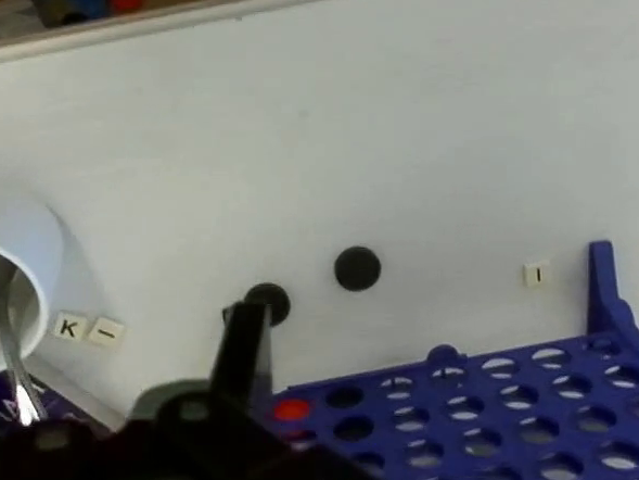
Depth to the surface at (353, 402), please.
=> Approx. 54.0 cm.
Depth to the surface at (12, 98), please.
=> Approx. 47.0 cm.
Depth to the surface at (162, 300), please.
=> Approx. 53.6 cm.
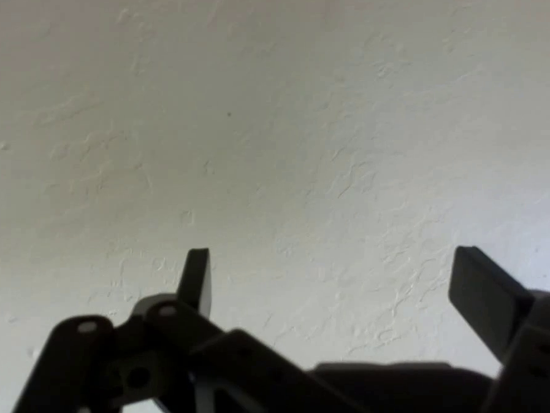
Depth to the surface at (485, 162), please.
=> Approx. 42.8 cm.
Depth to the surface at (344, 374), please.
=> Approx. 9.7 cm.
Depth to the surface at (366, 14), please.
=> Approx. 37.6 cm.
